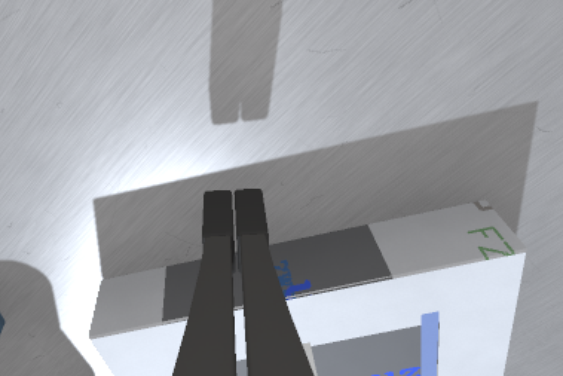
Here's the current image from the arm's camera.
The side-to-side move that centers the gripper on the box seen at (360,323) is 4.7 cm right.
